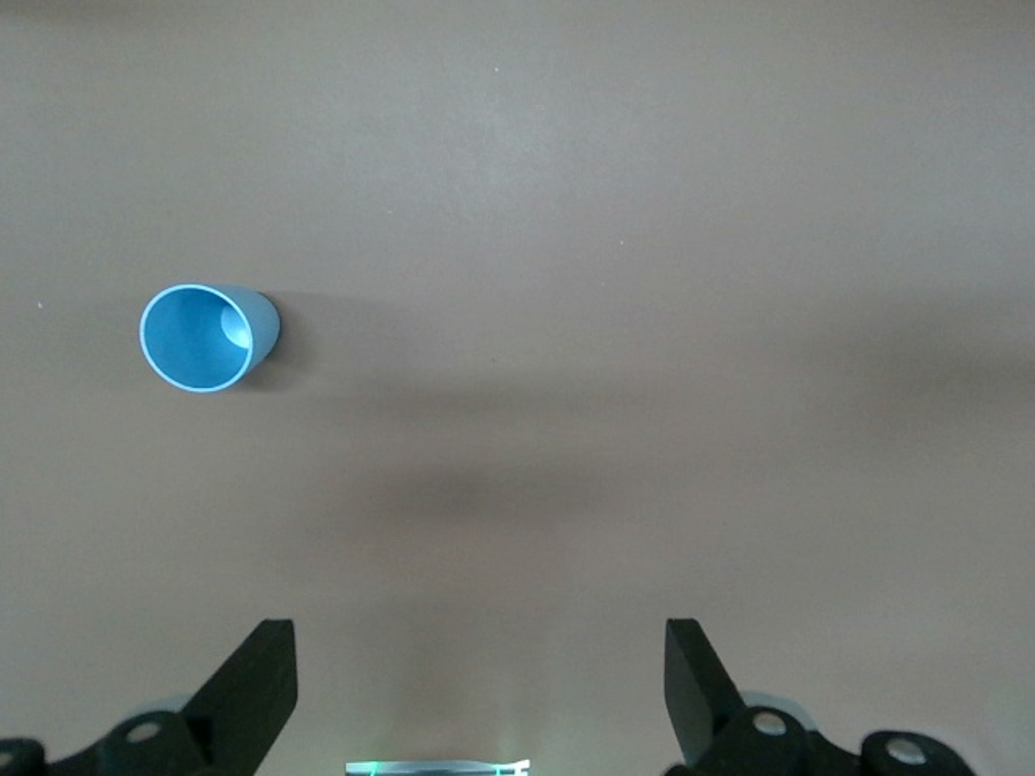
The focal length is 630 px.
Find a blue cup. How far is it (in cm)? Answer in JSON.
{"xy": [206, 335], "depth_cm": 51.7}
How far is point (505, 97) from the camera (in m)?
0.512
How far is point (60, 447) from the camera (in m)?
0.566
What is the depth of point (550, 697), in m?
0.671
